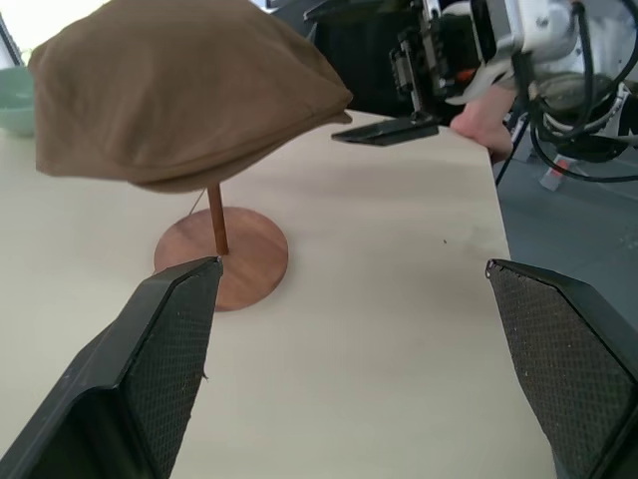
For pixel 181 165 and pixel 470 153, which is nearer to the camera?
pixel 181 165

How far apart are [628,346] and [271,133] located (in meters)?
0.217

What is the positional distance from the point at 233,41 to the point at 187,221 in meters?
0.237

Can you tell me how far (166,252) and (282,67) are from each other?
0.768ft

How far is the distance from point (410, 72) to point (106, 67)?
197mm

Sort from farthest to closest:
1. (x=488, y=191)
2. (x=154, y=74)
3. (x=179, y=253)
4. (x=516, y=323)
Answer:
(x=488, y=191), (x=179, y=253), (x=154, y=74), (x=516, y=323)

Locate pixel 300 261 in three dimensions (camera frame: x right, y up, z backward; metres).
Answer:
(-0.020, -0.022, -0.425)

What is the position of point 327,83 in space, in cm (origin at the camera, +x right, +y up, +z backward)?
(0.6, 10.5, -26.0)

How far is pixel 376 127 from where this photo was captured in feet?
0.939

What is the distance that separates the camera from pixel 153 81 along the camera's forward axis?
0.230 meters

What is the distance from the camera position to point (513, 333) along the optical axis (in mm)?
92

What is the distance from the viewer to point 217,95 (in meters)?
0.240

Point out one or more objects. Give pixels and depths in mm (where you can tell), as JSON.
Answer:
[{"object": "green bowl", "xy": [19, 101]}, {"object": "cap", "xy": [190, 90], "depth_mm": 237}]

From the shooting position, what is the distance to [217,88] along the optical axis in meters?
0.240

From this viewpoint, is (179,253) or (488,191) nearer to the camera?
(179,253)

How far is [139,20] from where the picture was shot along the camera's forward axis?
234mm

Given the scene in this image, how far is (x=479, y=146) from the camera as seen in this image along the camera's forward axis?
65.6 centimetres

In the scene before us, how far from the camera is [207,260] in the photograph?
0.318 ft
